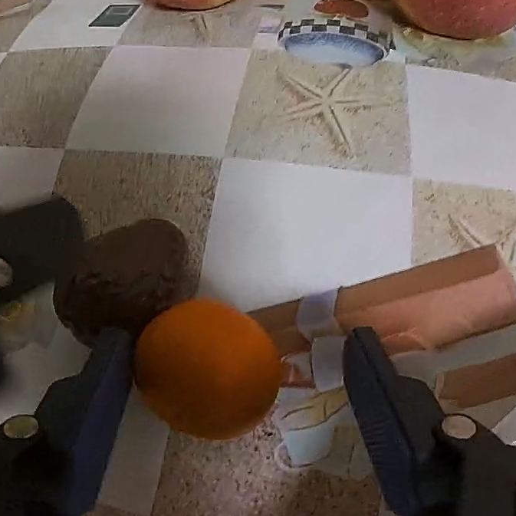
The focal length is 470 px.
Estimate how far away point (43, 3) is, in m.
0.25
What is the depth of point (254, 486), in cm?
12.3
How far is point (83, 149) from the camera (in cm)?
18.3
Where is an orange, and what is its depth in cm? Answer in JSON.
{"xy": [208, 373], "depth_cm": 10.7}
